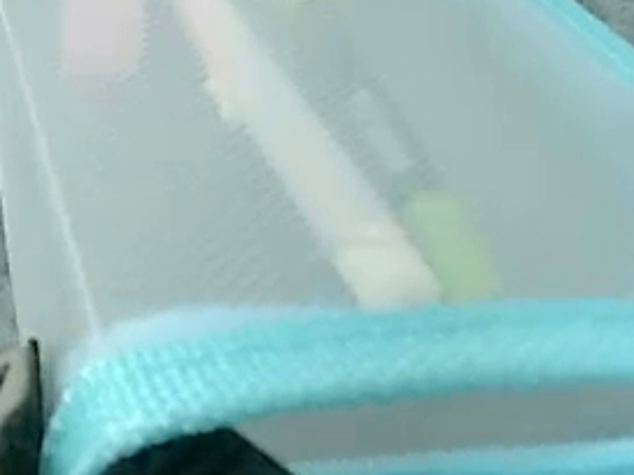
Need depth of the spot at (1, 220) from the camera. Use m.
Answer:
0.195 m
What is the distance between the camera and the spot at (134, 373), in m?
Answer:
0.106 m
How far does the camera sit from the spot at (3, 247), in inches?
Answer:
7.6 in
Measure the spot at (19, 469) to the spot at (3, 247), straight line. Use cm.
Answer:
9.0 cm
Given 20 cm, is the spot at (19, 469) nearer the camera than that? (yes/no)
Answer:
yes
